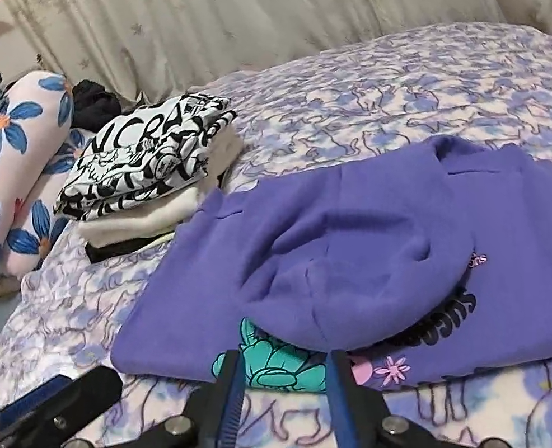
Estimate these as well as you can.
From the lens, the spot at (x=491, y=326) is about 8.5 in away.
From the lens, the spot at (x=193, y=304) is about 14.0 in away.
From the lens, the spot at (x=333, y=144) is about 22.0 in away.
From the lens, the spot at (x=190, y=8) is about 47.5 in away.
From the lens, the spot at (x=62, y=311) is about 19.1 in away.
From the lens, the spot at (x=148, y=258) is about 20.6 in away.
